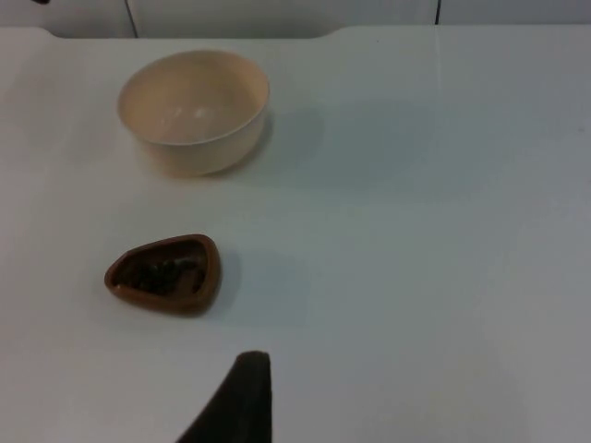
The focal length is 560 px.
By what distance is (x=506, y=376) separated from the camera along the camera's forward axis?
1.341 feet

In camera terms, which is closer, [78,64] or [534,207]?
[534,207]

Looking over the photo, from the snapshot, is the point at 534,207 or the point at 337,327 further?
the point at 534,207

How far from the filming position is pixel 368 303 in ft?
1.496

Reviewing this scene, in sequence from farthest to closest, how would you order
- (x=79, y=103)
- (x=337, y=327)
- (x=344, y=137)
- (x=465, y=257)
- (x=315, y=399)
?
(x=79, y=103), (x=344, y=137), (x=465, y=257), (x=337, y=327), (x=315, y=399)

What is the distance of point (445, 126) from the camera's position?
58.8 cm

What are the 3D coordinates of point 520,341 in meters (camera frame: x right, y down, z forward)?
(0.169, 0.078, 0.426)

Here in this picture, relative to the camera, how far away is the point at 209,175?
0.564 metres

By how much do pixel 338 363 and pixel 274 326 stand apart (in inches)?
2.34

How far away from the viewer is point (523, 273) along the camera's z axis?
1.523ft

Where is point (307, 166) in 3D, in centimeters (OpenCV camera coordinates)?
(1.4, -7.1, 56.4)

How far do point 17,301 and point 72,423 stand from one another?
0.430 ft

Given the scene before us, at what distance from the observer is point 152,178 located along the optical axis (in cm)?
56.7

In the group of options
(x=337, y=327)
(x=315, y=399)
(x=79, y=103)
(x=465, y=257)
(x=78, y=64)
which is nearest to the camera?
(x=315, y=399)

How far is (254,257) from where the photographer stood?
49.4 cm

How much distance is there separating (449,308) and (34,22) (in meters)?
0.669

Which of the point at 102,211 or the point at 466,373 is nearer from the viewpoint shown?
the point at 466,373

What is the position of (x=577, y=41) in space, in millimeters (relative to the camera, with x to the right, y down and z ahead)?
(334, -232, 669)

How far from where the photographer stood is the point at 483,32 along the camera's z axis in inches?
27.35

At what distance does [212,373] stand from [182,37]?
509 mm

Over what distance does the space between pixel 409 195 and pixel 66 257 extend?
319 mm

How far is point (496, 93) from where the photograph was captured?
0.617 m

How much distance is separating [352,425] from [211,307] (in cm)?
14.9
